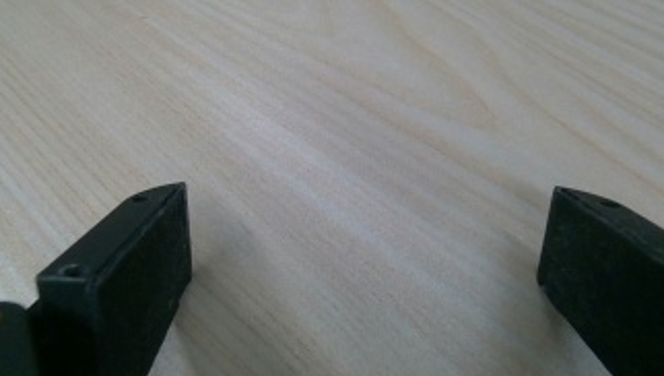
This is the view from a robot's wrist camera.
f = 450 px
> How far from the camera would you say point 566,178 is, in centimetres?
Approx. 12 cm
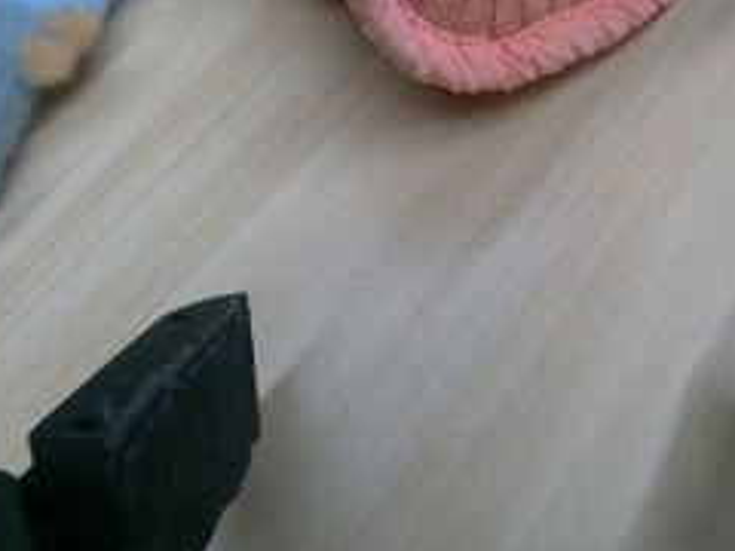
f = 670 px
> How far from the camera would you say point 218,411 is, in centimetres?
Approx. 8 cm
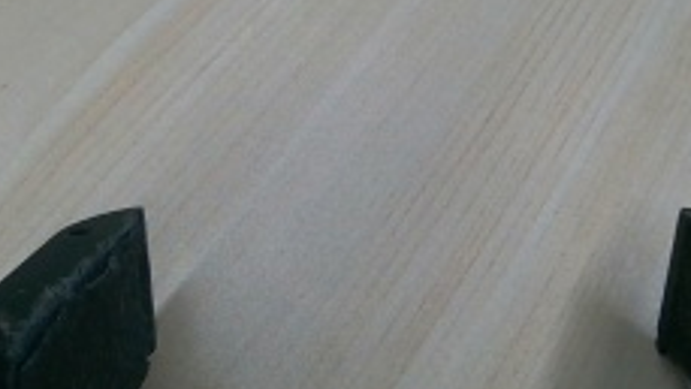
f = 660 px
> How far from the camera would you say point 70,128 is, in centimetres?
Approx. 12 cm
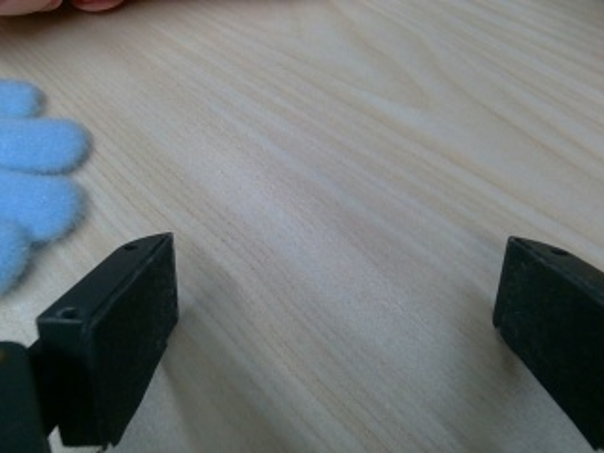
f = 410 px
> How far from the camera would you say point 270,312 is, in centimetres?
Approx. 10 cm
